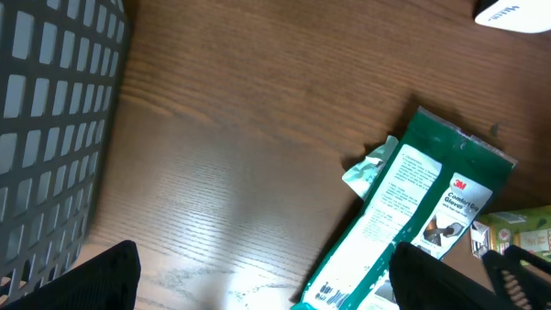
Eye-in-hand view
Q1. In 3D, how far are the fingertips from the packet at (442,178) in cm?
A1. It's 32 centimetres.

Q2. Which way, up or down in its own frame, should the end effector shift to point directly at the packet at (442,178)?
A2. It's down.

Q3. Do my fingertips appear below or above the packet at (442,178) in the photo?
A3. The fingertips appear below the packet at (442,178) in the photo.

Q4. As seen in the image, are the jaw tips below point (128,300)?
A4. No.

